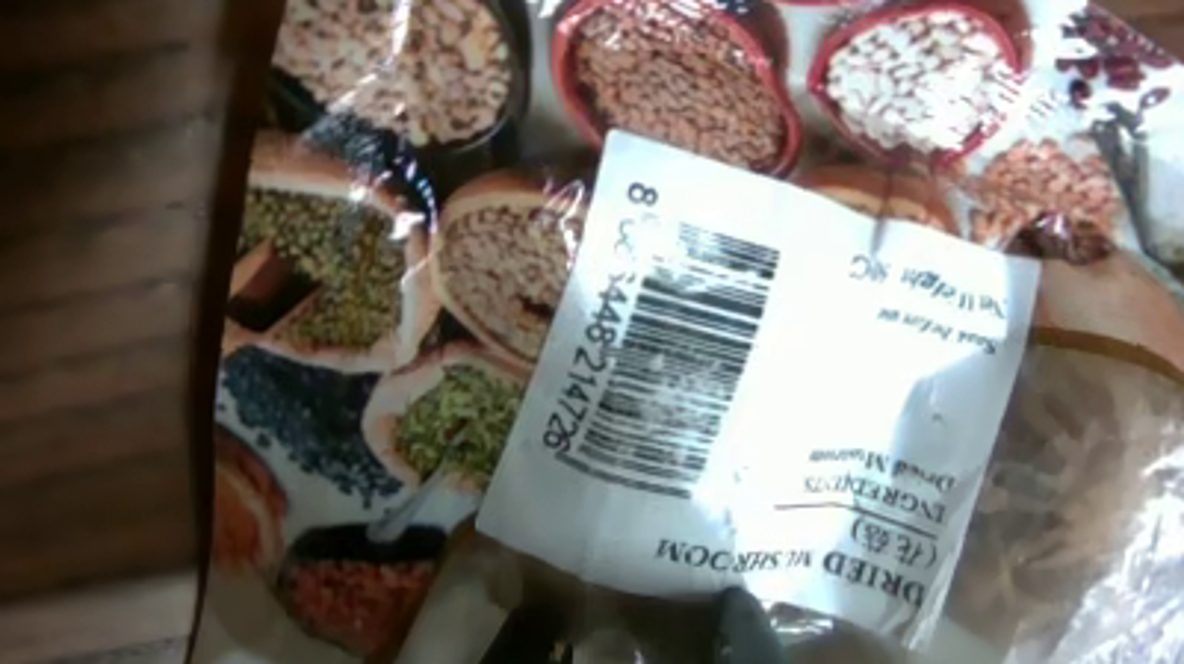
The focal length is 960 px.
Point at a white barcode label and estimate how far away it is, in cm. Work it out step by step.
Position in the image: (778, 376)
Edge pixels: (549, 337), (982, 477)
Size in pixels = √((982 − 549)² + (477 − 337)²) = 455 px
True size ≈ 4.5 cm
Distance from the camera = focal length × true size ÷ size in pixels = 960 × 4.5 ÷ 455 = 9.5 cm
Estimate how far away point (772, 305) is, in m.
0.089
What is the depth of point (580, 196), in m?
0.086
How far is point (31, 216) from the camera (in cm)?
7.6
